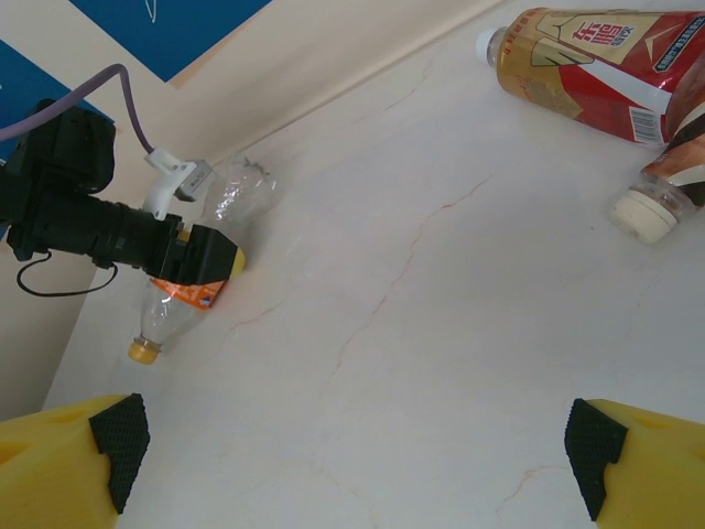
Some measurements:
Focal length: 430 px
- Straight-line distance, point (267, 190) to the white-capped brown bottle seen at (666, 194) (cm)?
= 41.6
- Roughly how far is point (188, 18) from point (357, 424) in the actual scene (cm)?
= 49.0
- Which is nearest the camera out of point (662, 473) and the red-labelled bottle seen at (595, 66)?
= point (662, 473)
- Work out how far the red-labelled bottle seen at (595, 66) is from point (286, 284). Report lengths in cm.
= 31.6
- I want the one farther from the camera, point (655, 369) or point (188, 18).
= point (188, 18)
